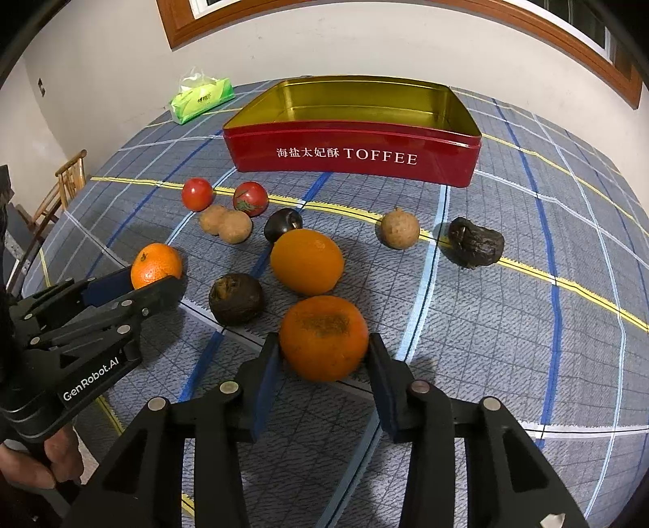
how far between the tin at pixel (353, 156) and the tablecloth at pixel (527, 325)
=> 18.0 centimetres
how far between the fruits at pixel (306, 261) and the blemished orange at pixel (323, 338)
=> 4.3 centimetres
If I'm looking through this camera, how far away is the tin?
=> 18.7 centimetres
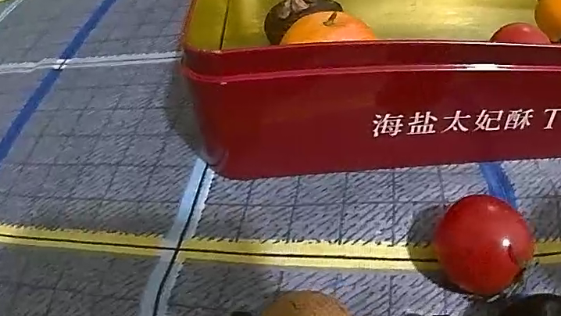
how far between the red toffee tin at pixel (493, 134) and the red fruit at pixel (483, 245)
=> 5.3 centimetres
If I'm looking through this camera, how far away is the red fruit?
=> 12.4 centimetres
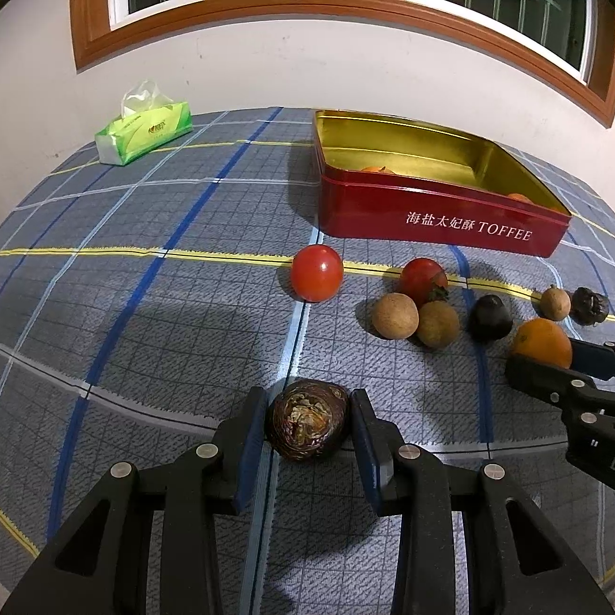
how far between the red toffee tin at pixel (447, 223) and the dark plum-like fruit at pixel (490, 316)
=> 8.1 centimetres
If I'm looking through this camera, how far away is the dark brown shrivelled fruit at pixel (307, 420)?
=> 10.2 centimetres
